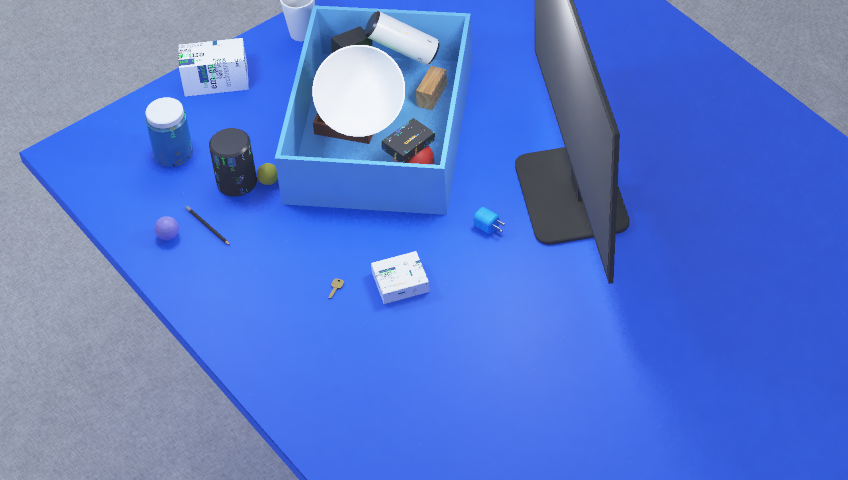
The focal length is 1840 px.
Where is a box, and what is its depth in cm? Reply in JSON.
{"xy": [400, 277], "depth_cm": 315.2}
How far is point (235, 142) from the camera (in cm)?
326.8
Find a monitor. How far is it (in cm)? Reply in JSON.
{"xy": [590, 138], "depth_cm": 298.2}
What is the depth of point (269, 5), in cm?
504.1
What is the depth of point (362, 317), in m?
3.134
